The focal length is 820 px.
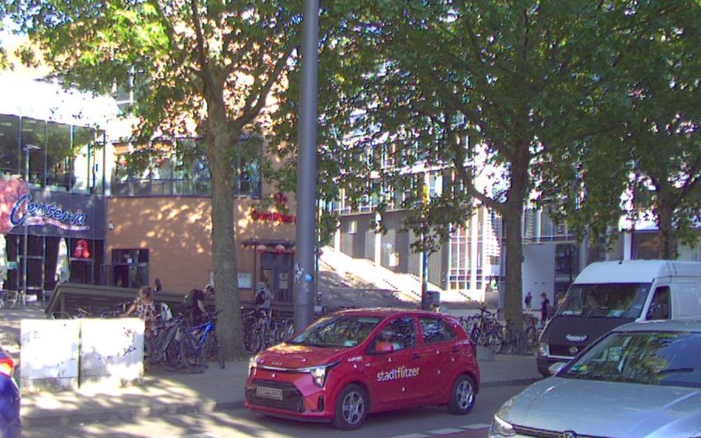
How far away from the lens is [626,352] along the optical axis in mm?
8076

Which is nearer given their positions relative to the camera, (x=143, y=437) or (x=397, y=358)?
(x=143, y=437)

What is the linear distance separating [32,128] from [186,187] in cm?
960

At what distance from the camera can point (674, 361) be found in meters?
7.91

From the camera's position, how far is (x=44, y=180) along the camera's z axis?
140 feet

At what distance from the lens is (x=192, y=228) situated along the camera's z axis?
4443cm

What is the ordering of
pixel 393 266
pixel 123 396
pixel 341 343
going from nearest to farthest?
pixel 341 343 < pixel 123 396 < pixel 393 266

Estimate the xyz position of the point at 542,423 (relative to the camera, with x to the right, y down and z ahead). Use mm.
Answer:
(1383, 1437, 6159)

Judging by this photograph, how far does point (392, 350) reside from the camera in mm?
10876

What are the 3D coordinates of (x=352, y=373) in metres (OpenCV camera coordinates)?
(0.01, 1.84, 10.16)

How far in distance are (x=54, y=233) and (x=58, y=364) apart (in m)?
33.5

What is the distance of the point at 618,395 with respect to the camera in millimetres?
6173

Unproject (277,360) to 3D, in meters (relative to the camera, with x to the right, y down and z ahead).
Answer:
(-0.93, 1.73, 10.35)

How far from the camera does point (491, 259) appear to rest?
244 ft

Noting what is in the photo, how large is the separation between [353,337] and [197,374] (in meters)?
4.35

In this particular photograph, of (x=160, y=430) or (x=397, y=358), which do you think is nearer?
(x=160, y=430)

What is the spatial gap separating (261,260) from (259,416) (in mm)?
34883

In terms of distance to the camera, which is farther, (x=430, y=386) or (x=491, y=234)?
(x=491, y=234)

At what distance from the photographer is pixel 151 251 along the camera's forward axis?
44.3m

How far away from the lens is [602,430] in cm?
574

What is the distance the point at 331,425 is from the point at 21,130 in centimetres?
4194

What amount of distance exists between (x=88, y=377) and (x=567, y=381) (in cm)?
766

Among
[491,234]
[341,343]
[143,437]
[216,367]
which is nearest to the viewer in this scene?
[143,437]
